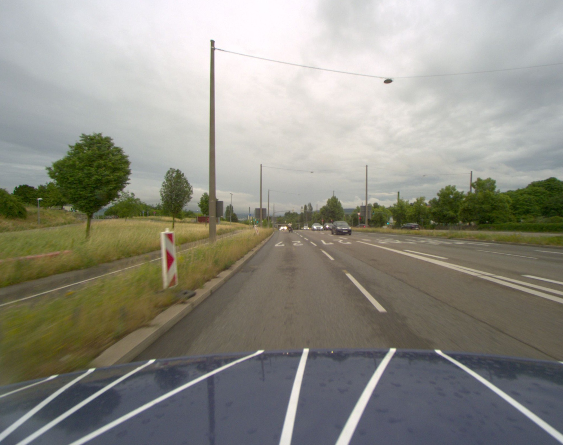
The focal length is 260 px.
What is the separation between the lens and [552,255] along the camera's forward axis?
11.3m

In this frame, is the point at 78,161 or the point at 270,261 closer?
the point at 270,261

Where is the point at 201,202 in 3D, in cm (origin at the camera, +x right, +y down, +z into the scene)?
(-1307, -328, 4470)

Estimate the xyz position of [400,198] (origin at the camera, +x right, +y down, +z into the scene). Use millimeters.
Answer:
(37157, -7359, 75655)

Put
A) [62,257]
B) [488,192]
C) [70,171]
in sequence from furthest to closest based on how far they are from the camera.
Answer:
[488,192] > [70,171] > [62,257]

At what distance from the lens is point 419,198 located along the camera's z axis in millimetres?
63088

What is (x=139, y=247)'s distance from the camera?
15656mm

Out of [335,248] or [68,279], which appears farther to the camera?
[335,248]

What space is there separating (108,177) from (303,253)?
13.2m

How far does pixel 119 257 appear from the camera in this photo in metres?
13.8

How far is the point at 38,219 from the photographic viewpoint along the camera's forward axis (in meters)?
43.8

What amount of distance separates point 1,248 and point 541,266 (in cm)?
2315

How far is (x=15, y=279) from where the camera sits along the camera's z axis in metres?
9.04

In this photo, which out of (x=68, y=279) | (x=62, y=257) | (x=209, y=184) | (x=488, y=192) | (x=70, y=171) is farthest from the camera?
(x=488, y=192)

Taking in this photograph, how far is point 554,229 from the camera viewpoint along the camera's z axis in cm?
2976

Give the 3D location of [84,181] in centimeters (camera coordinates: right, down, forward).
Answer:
(-1133, -241, 1625)

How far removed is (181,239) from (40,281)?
39.3ft

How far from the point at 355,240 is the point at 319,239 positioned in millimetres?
3434

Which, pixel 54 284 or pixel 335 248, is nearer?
pixel 54 284

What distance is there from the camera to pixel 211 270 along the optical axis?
279 inches

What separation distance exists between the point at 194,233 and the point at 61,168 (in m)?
12.0

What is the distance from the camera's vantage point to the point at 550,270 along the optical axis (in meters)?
7.52

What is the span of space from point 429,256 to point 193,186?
90.4 feet
